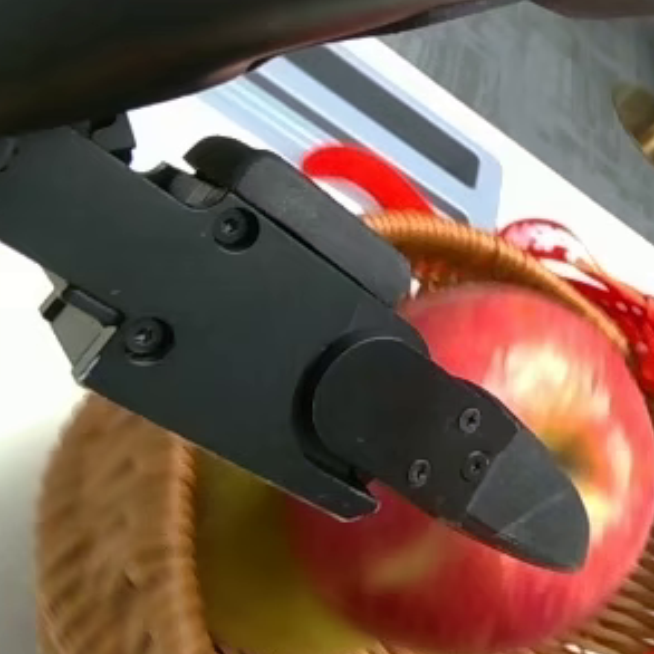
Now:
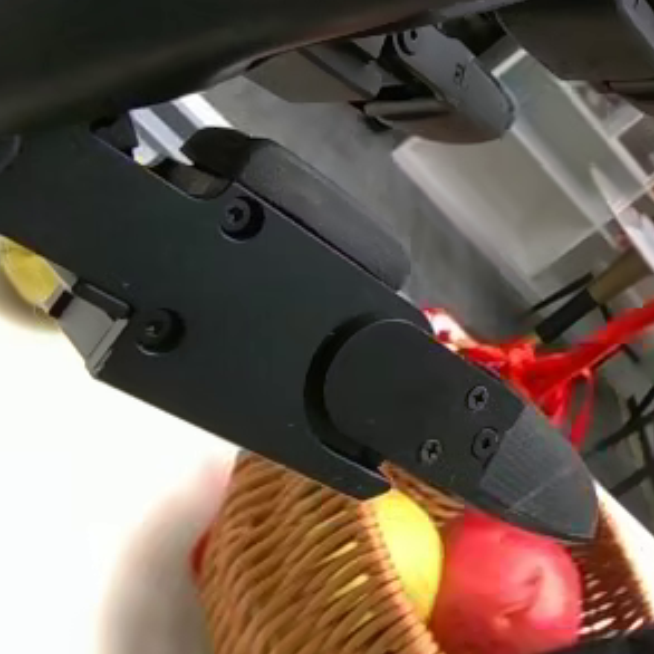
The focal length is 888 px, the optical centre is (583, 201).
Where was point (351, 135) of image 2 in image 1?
out of view
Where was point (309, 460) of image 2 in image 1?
on the gripper
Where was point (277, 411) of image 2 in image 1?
on the gripper
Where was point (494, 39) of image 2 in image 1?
out of view
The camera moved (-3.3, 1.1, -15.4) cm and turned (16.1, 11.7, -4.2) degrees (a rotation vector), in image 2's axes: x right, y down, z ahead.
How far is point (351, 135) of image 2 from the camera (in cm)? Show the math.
In image 1: out of view, so can't triangulate
Depth by eye ≈ 316.9 cm
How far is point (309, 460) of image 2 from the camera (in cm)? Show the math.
In image 1: it moves with the camera, so can't triangulate
Depth by eye ≈ 9.6 cm
